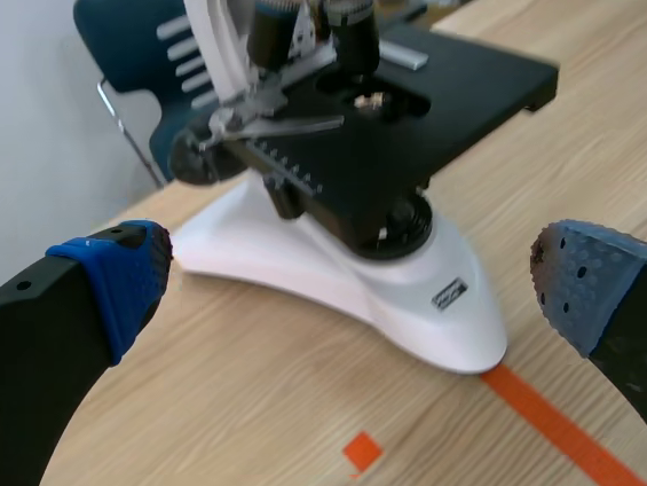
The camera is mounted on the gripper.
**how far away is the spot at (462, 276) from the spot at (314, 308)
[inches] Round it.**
~5 in.

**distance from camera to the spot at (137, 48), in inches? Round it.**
~41 in.

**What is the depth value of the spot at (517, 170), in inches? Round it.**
~17 in.

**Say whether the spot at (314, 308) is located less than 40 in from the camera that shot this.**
Yes.

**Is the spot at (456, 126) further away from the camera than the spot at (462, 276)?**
No.

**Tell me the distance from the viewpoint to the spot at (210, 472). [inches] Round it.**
~12 in.

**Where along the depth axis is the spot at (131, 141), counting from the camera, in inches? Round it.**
~43 in.

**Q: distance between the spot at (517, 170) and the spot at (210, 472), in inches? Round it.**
~14 in.

